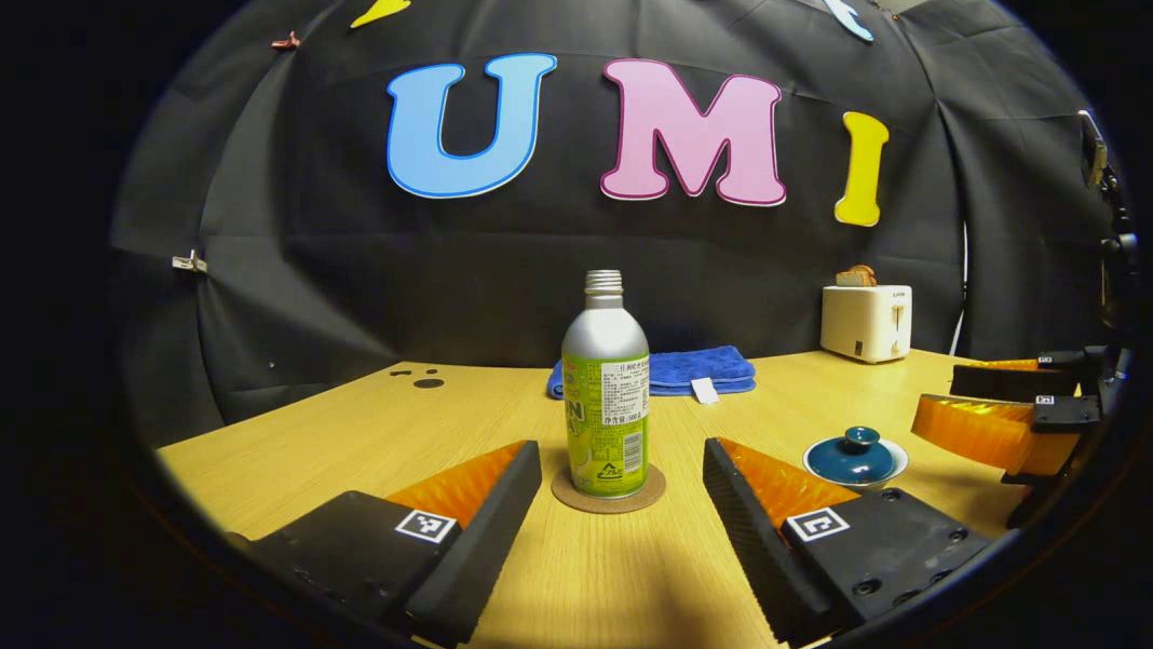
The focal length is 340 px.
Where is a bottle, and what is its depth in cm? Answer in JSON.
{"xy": [605, 353], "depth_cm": 22.3}
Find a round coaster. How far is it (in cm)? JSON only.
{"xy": [561, 486], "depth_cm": 24.3}
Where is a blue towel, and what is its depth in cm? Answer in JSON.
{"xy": [720, 364], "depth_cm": 54.9}
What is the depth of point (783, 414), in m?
0.381
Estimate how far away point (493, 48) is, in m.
0.470
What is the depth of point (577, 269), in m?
0.579
